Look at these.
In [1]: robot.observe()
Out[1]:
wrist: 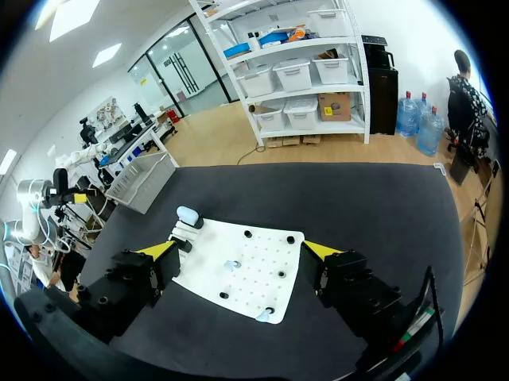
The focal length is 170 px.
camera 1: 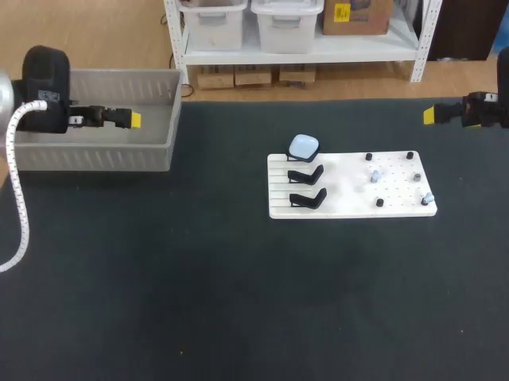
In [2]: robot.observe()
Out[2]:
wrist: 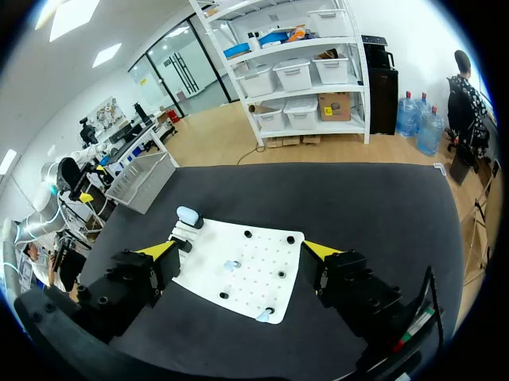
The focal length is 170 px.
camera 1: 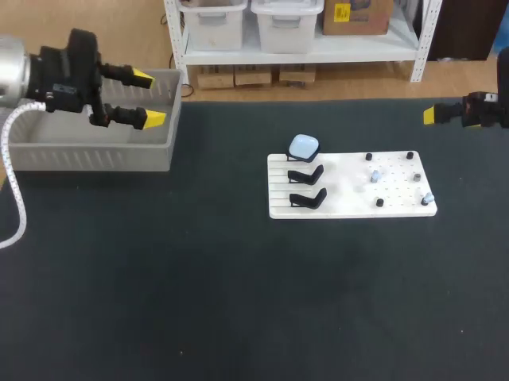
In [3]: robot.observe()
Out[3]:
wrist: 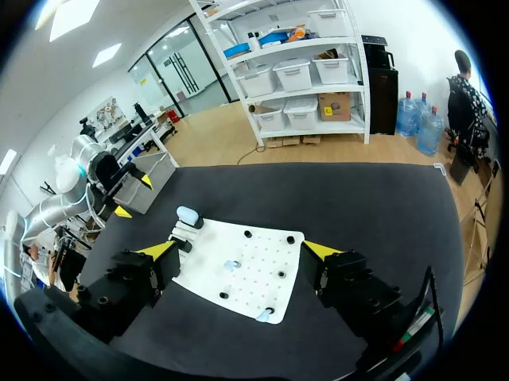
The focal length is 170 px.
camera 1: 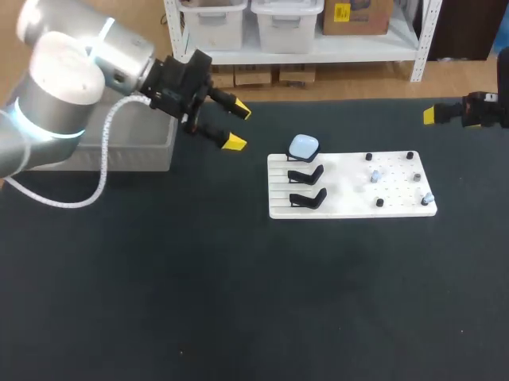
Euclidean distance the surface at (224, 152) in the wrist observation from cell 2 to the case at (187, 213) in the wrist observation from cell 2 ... 1.813 m.
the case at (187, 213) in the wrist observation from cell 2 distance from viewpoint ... 0.326 m.
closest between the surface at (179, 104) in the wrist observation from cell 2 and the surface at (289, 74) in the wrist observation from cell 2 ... The surface at (289, 74) in the wrist observation from cell 2.
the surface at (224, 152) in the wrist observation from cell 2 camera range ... 2.071 m.
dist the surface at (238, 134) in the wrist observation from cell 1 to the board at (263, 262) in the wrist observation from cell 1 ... 2.172 m.
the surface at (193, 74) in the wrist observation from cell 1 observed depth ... 3.212 m.
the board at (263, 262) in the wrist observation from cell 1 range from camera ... 0.257 m.
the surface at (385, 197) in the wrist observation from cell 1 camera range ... 0.238 m.
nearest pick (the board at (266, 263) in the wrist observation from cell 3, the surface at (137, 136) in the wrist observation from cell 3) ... The board at (266, 263) in the wrist observation from cell 3.
